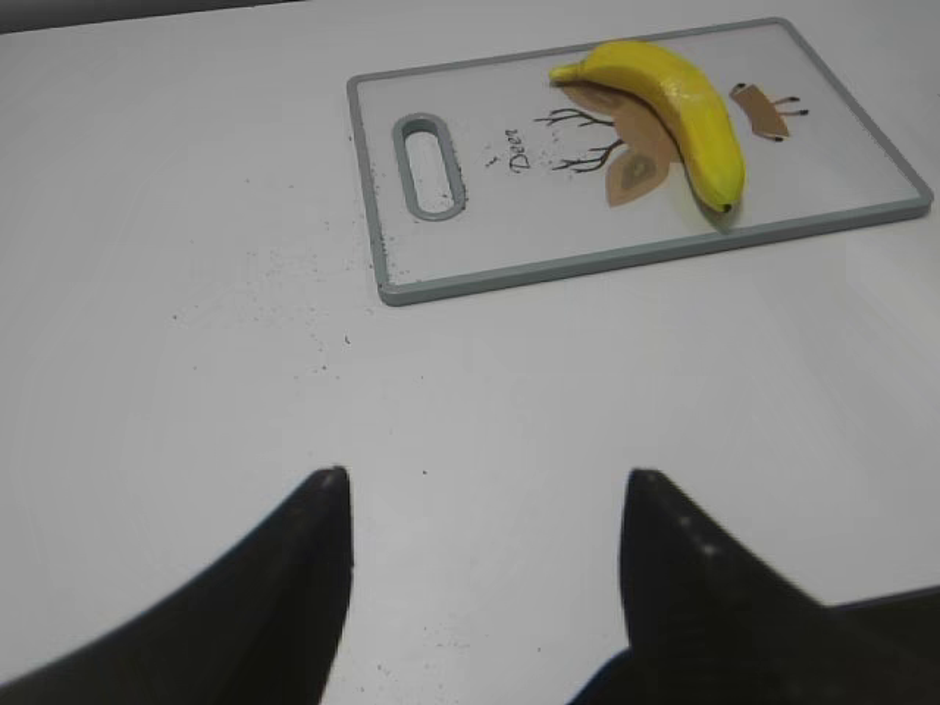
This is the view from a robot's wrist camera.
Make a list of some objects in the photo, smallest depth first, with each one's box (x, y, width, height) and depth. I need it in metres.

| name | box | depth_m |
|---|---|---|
| white cutting board | [350, 19, 581, 284] | 0.469 |
| yellow banana | [549, 41, 196, 172] | 0.482 |

